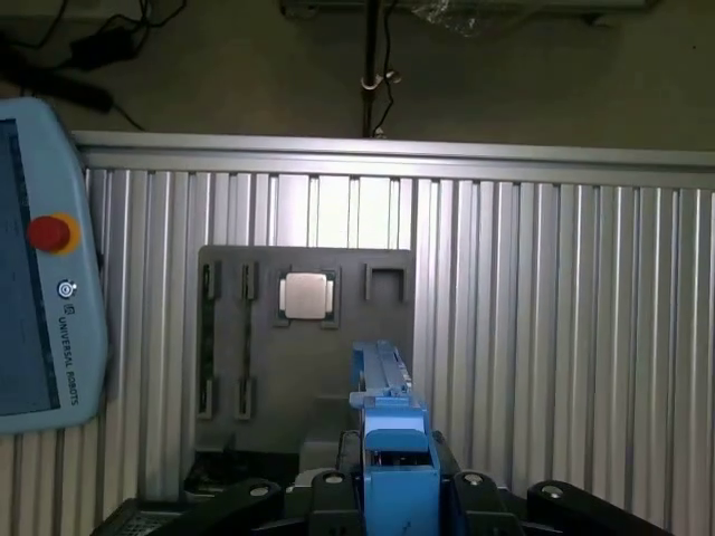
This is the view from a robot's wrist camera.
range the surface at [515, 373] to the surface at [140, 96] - 129 centimetres
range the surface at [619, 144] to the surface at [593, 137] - 8 centimetres
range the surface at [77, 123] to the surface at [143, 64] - 26 centimetres
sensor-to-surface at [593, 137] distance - 126 centimetres
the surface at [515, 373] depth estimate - 43 centimetres
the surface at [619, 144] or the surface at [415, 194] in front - the surface at [415, 194]
